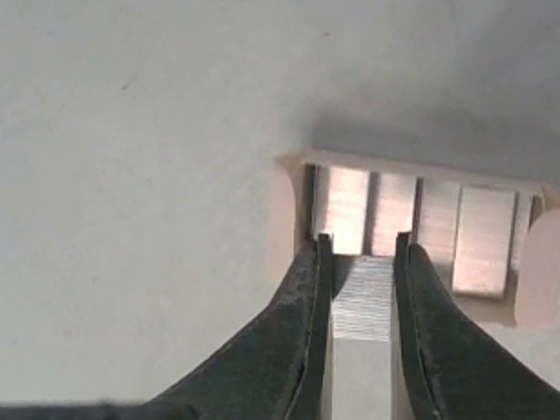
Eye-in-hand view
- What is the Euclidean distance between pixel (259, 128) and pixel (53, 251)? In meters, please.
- approx 0.071 m
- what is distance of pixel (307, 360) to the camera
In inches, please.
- Maybe 3.6 in.
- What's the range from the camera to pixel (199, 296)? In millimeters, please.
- The depth is 210 mm.
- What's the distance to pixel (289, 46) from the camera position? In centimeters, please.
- I'd estimate 17.8 cm.
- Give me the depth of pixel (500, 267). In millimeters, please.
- 171 mm from the camera.
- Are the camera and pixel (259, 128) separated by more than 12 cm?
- Yes.
